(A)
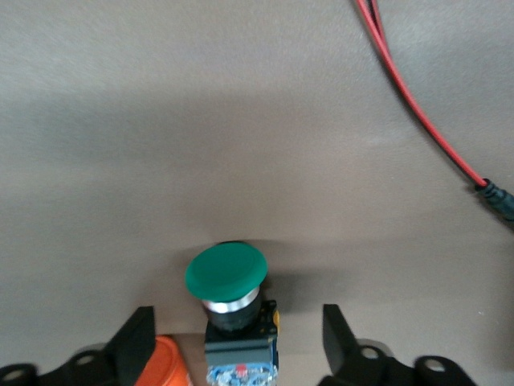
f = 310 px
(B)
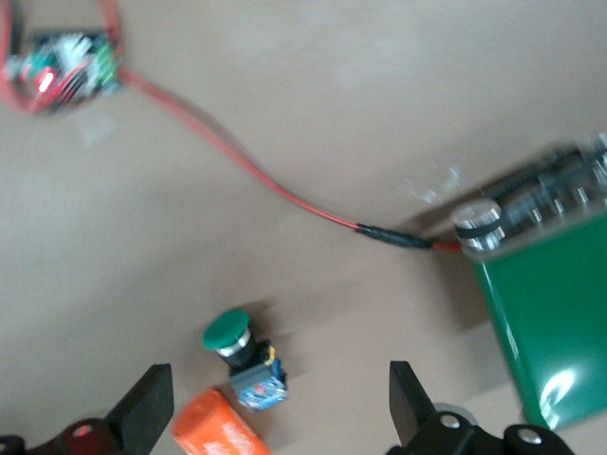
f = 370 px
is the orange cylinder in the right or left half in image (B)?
Left.

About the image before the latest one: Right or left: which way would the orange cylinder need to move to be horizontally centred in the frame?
Right.

